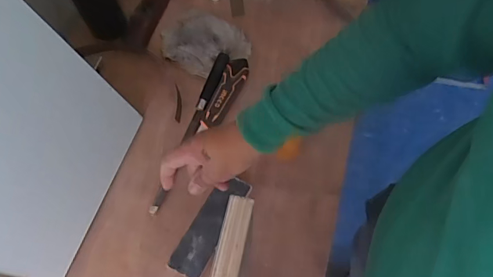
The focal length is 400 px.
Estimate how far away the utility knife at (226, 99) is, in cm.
77.9
